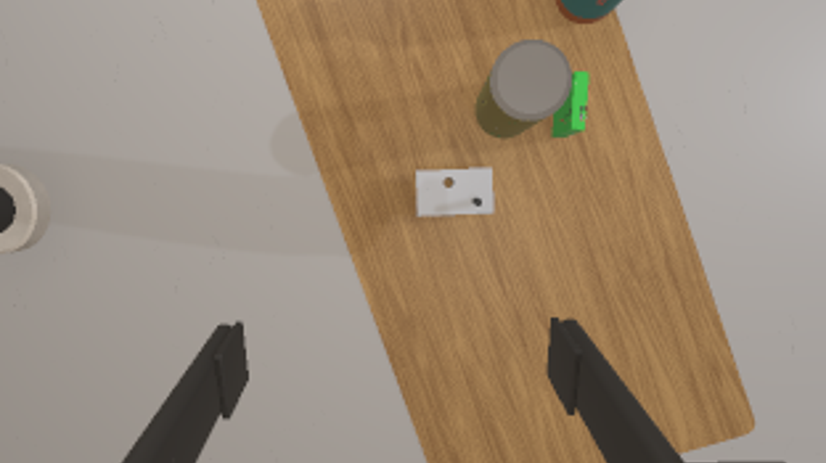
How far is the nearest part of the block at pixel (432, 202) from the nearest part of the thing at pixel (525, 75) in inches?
1 inch
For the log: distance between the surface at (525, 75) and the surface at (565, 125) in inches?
4 inches
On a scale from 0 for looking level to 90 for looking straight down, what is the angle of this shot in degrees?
84°
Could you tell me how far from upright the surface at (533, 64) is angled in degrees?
90°
